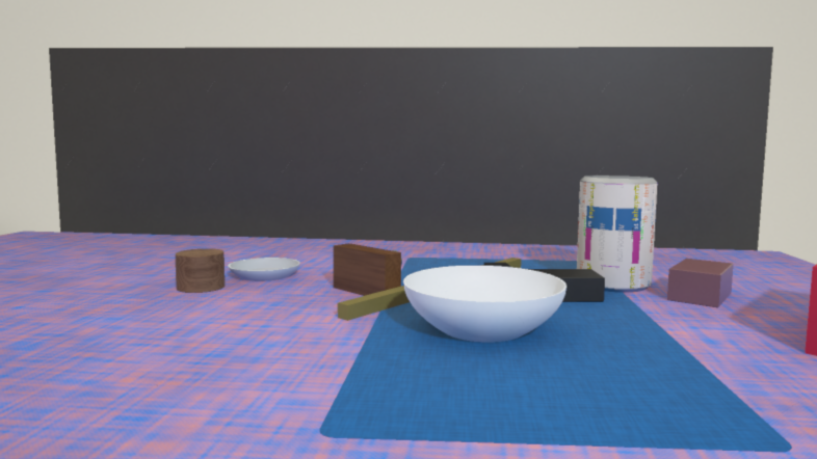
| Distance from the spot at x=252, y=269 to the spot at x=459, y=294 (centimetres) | 26.6 |
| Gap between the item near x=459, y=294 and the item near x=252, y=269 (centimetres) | 18.5 |
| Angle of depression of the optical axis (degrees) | 8 |
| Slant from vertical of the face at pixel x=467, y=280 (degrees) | 28 |
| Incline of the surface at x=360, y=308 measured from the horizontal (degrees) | 89 |
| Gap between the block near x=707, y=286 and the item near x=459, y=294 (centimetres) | 14.0 |
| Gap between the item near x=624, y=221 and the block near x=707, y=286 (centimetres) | 2.4 |
